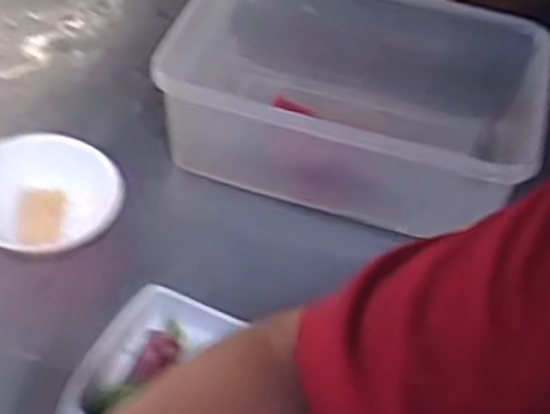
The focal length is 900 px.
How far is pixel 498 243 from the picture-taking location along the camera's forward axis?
0.300 m

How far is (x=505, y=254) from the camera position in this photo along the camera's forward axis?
0.970 ft

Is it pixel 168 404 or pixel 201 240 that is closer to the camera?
pixel 168 404

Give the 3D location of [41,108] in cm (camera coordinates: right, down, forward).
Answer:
(-21.1, -8.9, 81.0)

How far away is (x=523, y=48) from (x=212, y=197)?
30.4cm

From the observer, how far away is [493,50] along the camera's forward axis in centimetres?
81.6

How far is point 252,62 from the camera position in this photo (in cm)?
86.1

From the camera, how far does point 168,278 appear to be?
708 millimetres

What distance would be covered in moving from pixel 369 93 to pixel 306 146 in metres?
0.162

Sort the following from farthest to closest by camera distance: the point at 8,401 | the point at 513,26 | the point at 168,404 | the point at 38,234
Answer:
1. the point at 513,26
2. the point at 38,234
3. the point at 8,401
4. the point at 168,404

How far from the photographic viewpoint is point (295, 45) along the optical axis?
33.86 inches

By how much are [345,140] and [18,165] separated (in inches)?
10.34

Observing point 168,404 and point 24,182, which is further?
point 24,182

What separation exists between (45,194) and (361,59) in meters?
0.325

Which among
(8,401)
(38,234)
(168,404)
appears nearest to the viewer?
(168,404)

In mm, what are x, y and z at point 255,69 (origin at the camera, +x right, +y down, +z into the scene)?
(-19, -131, 862)

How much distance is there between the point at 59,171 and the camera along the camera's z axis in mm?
726

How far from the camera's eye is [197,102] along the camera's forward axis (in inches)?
27.42

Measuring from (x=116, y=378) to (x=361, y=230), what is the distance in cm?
24.0

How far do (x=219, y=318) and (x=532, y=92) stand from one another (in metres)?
0.341

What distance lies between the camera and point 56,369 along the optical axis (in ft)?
2.101

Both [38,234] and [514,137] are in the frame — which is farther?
[514,137]

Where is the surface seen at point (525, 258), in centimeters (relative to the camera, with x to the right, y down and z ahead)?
(8.0, 1.7, 29.1)
